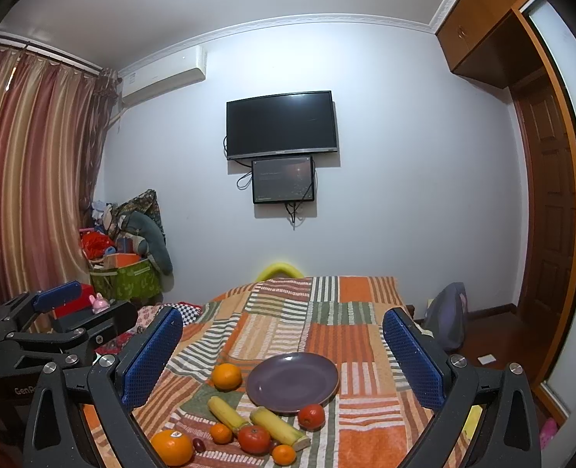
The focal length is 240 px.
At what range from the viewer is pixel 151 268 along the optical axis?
159.8cm

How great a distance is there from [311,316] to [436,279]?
127.9 centimetres

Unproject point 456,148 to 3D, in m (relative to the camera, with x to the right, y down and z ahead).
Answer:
(1.245, -0.642, 1.358)

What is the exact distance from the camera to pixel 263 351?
56.5 centimetres

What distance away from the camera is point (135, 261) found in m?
1.469

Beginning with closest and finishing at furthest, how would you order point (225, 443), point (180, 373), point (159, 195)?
1. point (225, 443)
2. point (180, 373)
3. point (159, 195)

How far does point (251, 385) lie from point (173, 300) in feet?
5.345

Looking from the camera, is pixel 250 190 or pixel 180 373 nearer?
pixel 180 373

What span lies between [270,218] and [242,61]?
1.267 m

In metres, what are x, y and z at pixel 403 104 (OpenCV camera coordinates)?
(0.825, -0.932, 1.379)

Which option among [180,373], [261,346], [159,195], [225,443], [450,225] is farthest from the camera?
[159,195]

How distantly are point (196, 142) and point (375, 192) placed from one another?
1316 millimetres

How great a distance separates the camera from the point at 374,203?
4.902ft

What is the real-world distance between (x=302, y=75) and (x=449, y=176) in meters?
1.266

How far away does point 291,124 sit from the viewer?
4.702 feet

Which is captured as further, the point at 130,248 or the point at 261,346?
the point at 130,248

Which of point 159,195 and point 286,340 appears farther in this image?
point 159,195

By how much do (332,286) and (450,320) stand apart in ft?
3.283

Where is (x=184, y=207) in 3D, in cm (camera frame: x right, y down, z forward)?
(-76.9, -20.5, 166.3)

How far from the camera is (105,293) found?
1.305m

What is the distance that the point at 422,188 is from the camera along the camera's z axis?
4.710 ft

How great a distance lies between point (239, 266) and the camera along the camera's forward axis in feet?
5.445

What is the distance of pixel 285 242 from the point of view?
5.251 feet
